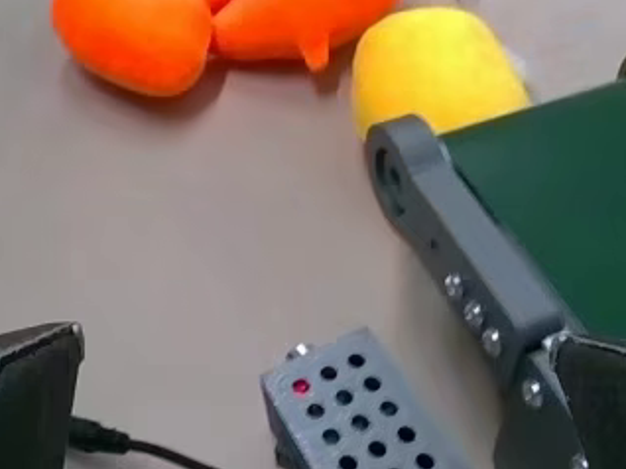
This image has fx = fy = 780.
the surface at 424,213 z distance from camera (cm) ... 23.7
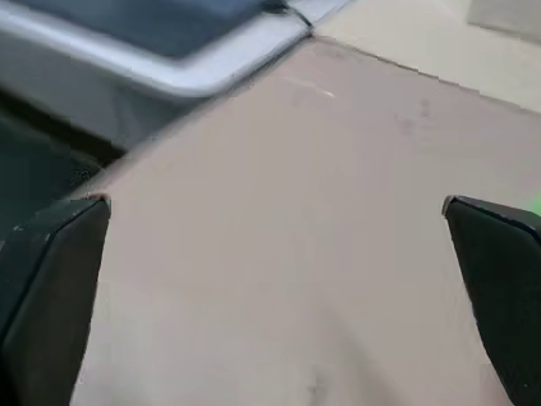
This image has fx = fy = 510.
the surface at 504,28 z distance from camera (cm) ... 42.0
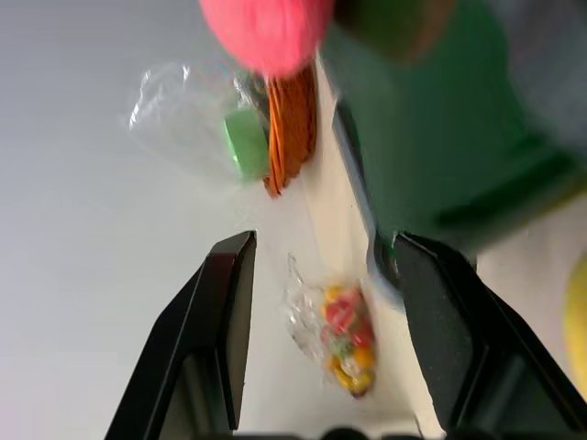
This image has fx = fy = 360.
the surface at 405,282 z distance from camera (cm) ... 9.7
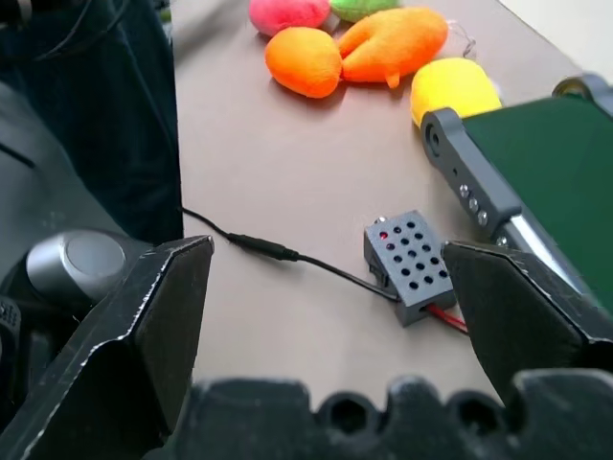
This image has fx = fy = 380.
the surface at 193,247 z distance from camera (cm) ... 8.5
